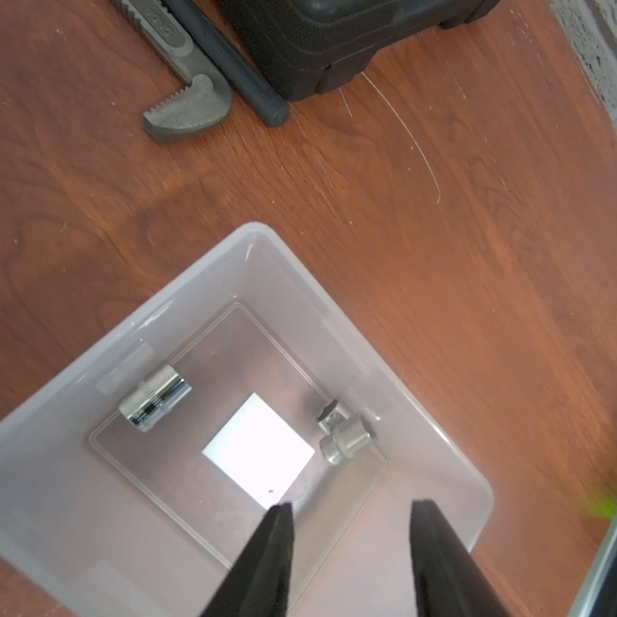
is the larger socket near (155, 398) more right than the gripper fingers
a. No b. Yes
a.
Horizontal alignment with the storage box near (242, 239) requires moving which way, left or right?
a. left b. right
a.
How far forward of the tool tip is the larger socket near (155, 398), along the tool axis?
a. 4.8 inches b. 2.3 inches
b.
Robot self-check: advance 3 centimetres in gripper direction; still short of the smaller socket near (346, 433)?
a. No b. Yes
b.
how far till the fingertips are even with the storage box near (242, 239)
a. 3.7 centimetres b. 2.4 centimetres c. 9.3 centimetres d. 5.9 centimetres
d.
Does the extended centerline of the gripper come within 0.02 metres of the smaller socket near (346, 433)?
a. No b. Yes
a.
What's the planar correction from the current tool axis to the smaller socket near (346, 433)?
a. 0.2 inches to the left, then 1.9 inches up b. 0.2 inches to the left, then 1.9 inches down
b.
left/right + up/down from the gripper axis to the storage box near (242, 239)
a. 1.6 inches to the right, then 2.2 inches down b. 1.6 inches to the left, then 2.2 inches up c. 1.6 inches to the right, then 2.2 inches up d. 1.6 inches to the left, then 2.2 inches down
b.
